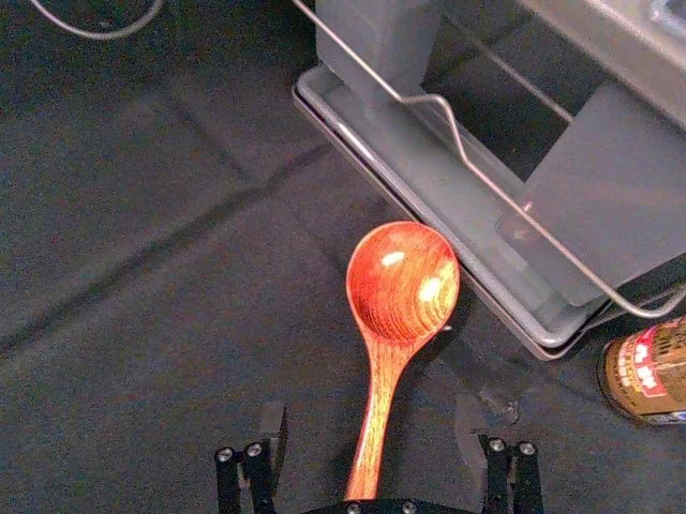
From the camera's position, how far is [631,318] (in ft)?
0.83

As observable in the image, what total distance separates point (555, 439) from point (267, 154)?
241 mm

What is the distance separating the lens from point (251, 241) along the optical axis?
258mm

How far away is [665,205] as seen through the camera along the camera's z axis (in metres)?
0.14

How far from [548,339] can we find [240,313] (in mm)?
169

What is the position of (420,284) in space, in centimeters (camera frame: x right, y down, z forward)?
(4.4, 1.5, 23.8)

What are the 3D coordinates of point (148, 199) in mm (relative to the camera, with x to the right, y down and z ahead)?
(-122, -37, 265)

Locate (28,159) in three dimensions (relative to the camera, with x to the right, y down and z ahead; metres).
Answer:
(-0.203, -0.064, 0.271)

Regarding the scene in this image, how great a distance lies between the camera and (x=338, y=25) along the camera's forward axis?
0.739 ft

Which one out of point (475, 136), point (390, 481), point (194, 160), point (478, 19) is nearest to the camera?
point (390, 481)

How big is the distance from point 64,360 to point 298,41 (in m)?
0.27

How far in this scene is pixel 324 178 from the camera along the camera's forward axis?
0.916 ft

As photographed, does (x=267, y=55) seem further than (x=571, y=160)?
Yes

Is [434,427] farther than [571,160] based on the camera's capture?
Yes

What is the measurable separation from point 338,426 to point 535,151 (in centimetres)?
23.3

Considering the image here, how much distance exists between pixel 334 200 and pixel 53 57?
9.33 inches

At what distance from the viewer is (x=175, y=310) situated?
9.33 inches

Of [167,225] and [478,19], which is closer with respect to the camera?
[167,225]

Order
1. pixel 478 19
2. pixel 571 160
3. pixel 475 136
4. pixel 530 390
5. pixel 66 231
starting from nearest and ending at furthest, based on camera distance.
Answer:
pixel 571 160, pixel 530 390, pixel 66 231, pixel 475 136, pixel 478 19

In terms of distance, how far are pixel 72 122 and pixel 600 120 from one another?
1.017ft

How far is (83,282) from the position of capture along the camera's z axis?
240mm

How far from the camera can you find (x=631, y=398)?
0.21 meters

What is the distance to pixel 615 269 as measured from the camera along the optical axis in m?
0.17
